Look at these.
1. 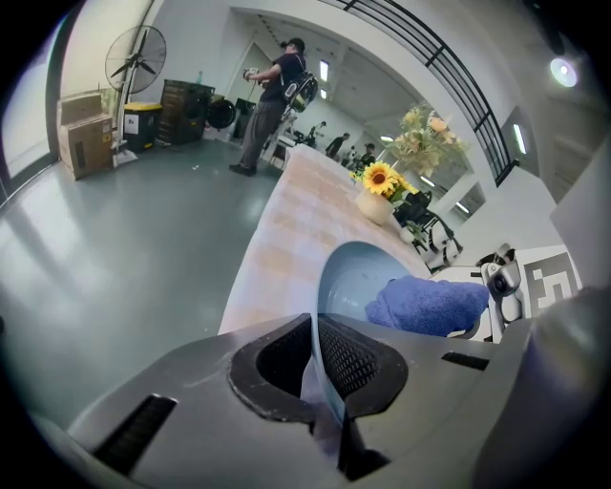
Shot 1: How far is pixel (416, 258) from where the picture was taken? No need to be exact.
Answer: 18 in
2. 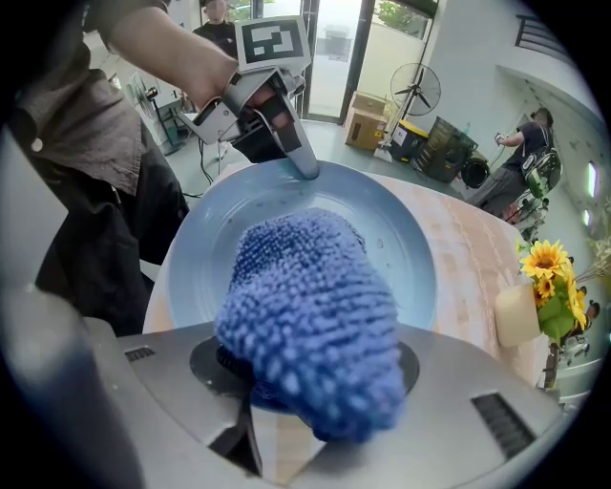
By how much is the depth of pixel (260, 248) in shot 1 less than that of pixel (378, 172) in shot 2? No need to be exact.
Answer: 56 in
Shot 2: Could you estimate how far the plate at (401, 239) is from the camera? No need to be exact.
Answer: 5 in
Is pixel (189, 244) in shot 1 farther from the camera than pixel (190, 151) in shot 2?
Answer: no
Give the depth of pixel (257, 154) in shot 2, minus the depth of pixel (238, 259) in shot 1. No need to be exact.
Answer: -31 in
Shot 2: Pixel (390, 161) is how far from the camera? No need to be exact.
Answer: 68 in
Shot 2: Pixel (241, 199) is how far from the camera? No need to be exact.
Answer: 5 in
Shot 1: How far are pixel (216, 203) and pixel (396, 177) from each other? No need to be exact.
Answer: 54 in
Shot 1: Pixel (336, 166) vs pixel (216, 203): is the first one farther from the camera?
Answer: no
